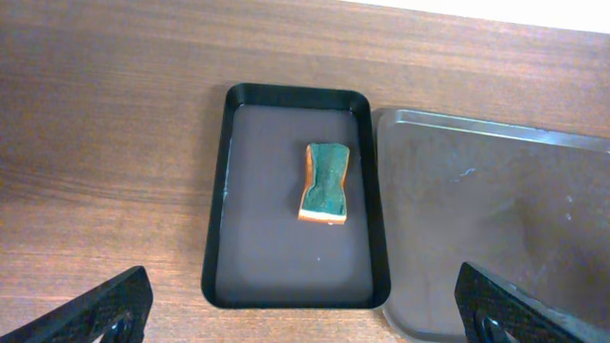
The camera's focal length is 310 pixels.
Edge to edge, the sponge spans 5 cm.
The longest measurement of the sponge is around 10 cm.
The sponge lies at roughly 36 cm from the camera.
